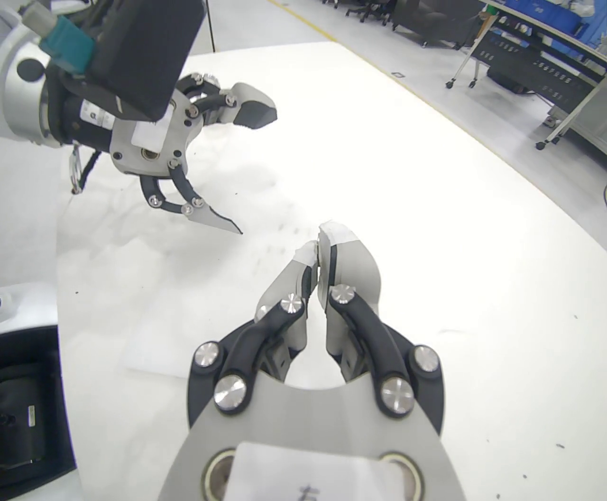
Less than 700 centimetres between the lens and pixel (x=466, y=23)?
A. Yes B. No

A. Yes

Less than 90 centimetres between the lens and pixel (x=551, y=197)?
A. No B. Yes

A. No

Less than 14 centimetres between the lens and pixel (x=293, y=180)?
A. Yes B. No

B. No

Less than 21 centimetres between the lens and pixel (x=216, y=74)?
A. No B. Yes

A. No

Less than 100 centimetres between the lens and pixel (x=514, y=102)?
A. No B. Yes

A. No

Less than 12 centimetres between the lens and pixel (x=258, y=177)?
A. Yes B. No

B. No

